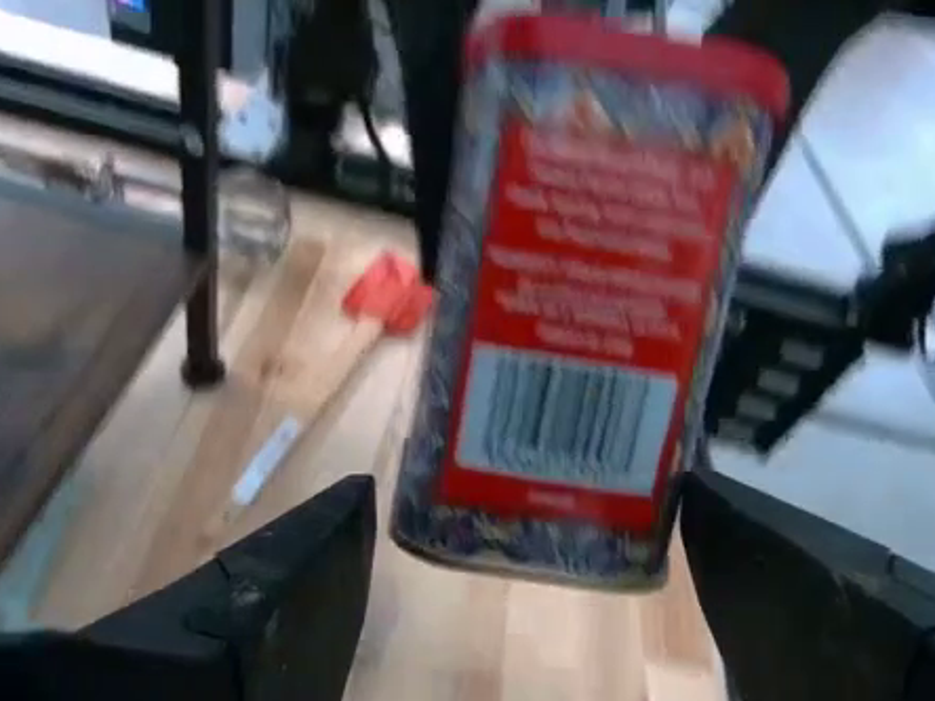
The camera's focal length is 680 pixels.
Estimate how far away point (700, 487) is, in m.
0.101
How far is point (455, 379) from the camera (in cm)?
10.0
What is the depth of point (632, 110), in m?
0.091
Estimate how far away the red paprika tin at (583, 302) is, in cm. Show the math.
Real size ≈ 4.2 cm
Edge pixels: (438, 279), (721, 324)
Apparent size = √((721 − 438)² + (324 − 279)²) = 287 px
Depth = focal length × real size / apparent size = 680 × 4.2 / 287 = 10.0 cm
